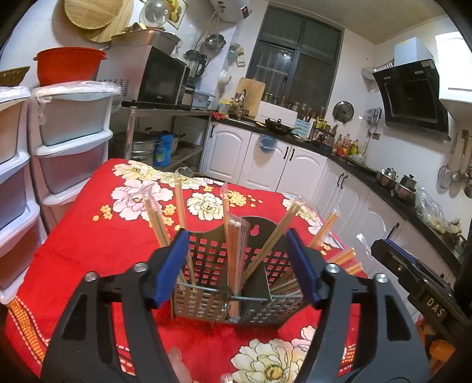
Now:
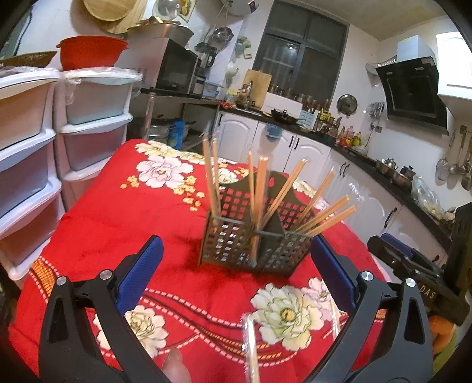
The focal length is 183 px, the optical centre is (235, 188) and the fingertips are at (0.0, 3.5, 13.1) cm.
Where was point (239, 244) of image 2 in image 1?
[215, 306]
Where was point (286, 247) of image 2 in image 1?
[272, 307]
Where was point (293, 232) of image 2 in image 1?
[280, 296]
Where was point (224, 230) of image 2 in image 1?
[193, 294]
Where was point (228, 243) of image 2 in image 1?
[201, 305]
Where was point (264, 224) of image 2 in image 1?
[246, 279]
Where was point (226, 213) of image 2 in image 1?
[201, 263]
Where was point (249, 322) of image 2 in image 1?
[228, 381]
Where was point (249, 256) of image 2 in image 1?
[229, 314]
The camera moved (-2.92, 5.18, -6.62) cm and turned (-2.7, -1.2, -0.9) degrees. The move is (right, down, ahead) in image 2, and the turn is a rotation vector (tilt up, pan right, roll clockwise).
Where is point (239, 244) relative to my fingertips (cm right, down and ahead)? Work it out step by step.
Match in image 1: (215, 306)
Lens distortion: too large to triangulate
Depth ≈ 26.1 cm
Right of the camera ≈ 0.7 cm
Down from the camera ≈ 8.4 cm
From the fingertips = (right, down, depth) − fingertips = (0.7, 8.4, 26.1) − (0.0, 3.5, 13.1) = (0.7, 4.9, 13.0) cm
Between the fingers? no
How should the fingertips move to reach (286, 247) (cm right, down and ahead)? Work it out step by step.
Match in image 1: (272, 307)
Lens distortion: too large to triangulate
Depth ≈ 26.6 cm
Right of the camera ≈ 7.9 cm
Down from the camera ≈ 9.3 cm
From the fingertips = (right, down, depth) − fingertips = (7.9, 9.3, 26.6) − (0.0, 3.5, 13.1) = (7.9, 5.8, 13.5) cm
Between the fingers? no
